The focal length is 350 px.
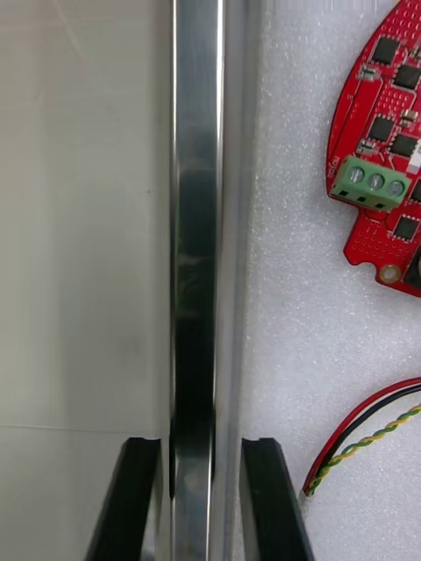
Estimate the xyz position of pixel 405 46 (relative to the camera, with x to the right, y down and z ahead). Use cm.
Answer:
(5.1, -5.9, 8.7)

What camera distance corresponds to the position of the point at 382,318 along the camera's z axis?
0.108 metres

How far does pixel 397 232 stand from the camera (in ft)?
0.315

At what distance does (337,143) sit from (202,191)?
4.3 centimetres

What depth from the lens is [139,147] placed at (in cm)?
10.4

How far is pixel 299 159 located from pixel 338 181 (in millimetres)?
14

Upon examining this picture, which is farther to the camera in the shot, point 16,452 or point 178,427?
point 16,452

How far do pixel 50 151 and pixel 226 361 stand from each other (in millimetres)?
87

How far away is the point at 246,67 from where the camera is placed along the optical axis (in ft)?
0.305

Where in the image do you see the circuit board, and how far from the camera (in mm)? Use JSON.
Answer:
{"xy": [382, 150], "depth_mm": 92}

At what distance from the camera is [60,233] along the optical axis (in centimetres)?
11.2

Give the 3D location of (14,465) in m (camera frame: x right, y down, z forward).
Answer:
(-0.075, 0.074, 0.137)

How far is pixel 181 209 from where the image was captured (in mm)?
81

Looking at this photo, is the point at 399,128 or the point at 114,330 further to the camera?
the point at 114,330

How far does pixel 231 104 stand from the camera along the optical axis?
0.096 meters

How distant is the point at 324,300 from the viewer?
0.108 m

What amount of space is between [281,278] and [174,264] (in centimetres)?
3.9

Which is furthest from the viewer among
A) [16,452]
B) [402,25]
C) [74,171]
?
[16,452]
